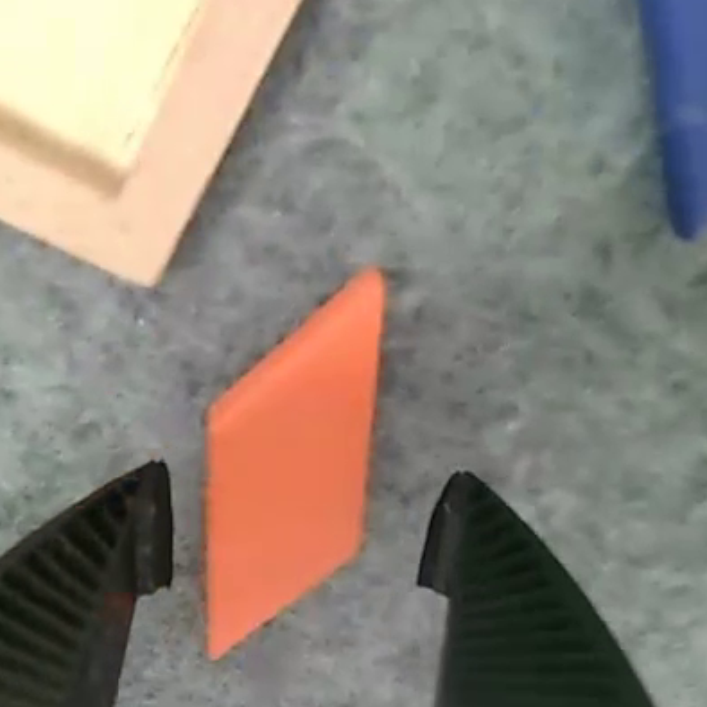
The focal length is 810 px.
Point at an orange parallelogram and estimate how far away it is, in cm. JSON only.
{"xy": [288, 429], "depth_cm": 12.3}
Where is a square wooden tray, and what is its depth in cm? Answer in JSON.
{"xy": [61, 83], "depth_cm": 10.9}
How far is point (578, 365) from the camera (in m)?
0.127
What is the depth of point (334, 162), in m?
0.114
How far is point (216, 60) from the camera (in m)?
0.100
